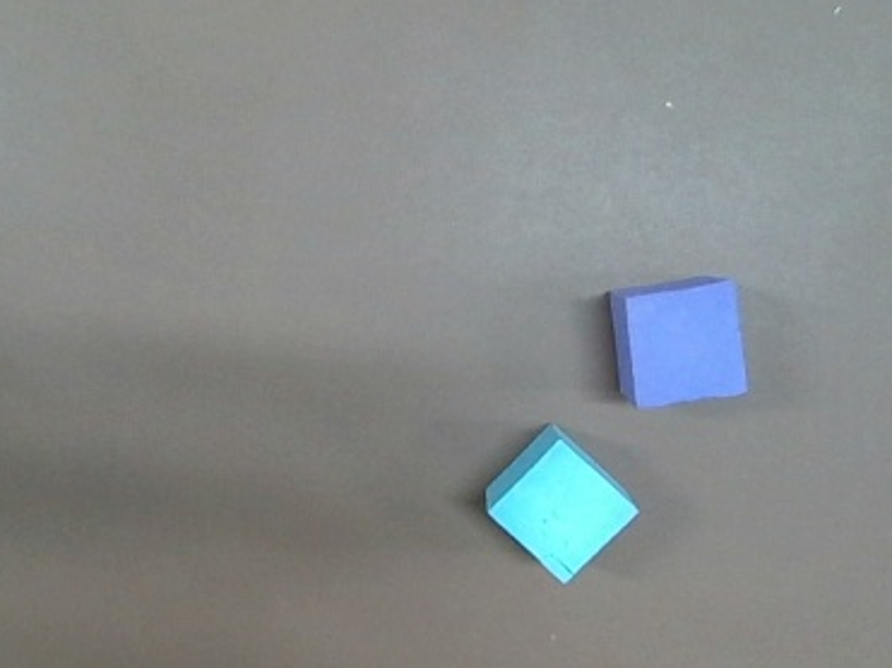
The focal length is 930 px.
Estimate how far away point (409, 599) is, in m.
0.59
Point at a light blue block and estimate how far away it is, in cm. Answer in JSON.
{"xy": [556, 498], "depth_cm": 51.7}
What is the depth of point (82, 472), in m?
0.59
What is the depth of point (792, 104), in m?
0.52
